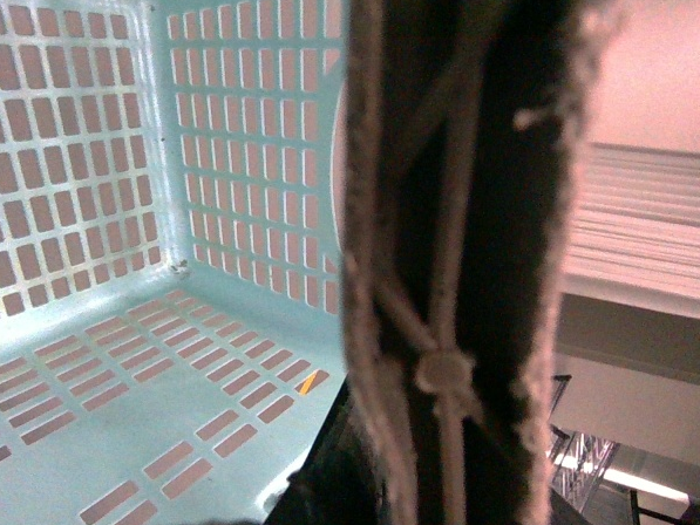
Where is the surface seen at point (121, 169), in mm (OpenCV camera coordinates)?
(-149, -61, 302)

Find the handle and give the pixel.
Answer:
(462, 270)

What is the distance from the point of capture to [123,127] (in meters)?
0.295

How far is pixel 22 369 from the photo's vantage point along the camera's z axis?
0.883ft

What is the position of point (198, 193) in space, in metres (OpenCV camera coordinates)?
(-0.105, -0.047, 0.322)

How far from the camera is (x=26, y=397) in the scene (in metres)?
0.252

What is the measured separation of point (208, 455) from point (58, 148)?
19.6cm

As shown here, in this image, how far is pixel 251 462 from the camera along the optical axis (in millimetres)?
226

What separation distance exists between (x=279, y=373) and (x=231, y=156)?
0.457ft

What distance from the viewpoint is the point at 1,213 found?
0.847ft

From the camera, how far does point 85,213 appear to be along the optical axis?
293mm

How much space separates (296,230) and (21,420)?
0.587 feet

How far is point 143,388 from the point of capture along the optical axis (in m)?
0.263

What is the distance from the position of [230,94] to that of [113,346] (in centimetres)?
17.3

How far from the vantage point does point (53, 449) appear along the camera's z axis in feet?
0.743
